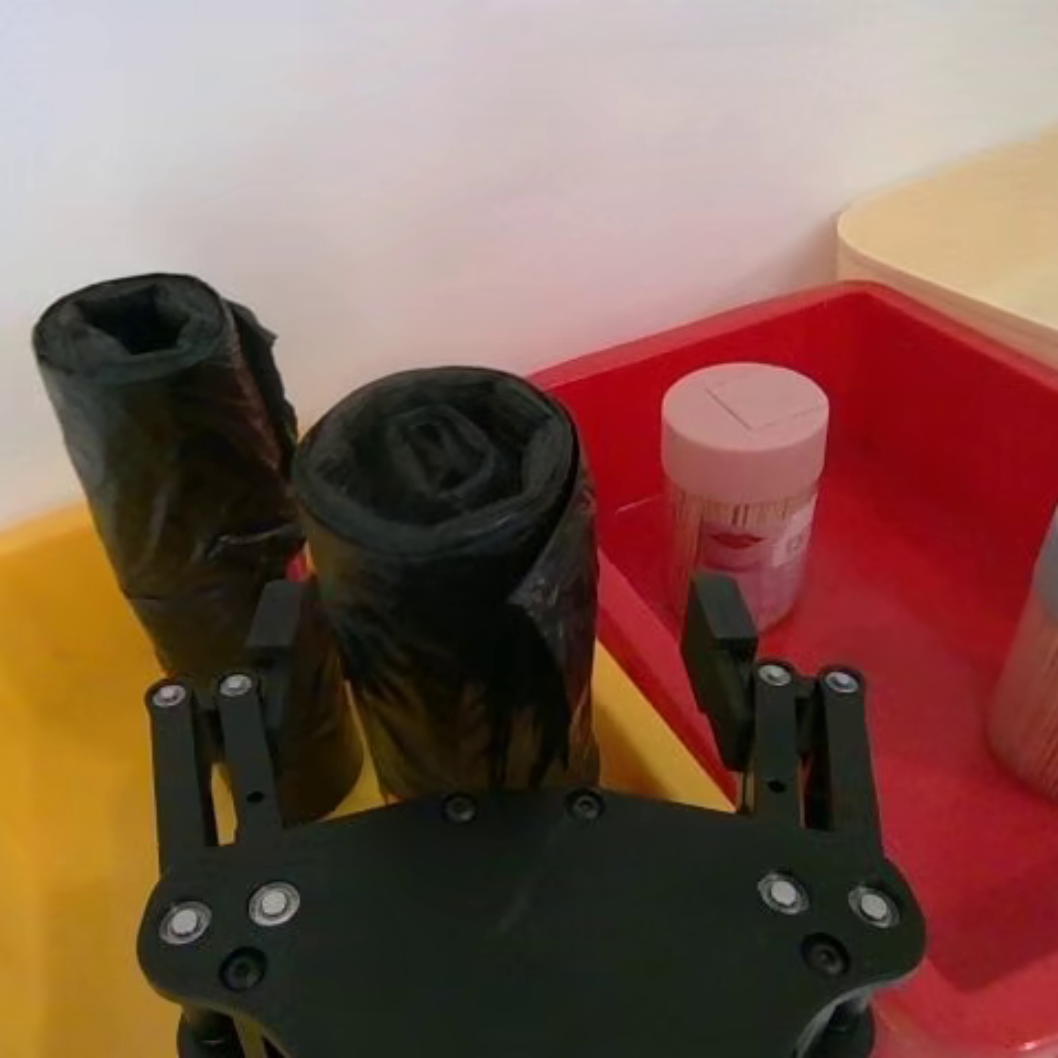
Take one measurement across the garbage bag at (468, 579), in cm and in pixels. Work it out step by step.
Actual size ≈ 3.9 cm
Edges: (320, 591), (597, 569)
Size in pixels = √((597 − 320)² + (591 − 569)²) = 278 px
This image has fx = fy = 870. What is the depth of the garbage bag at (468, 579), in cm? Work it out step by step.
Distance = focal length × actual size / size in pixels = 870 × 3.9 / 278 = 12.2 cm
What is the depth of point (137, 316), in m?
0.191
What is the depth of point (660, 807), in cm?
10.1
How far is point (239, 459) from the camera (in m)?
0.190
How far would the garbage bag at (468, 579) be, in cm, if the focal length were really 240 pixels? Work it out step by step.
Distance = focal length × actual size / size in pixels = 240 × 3.9 / 278 = 3.4 cm
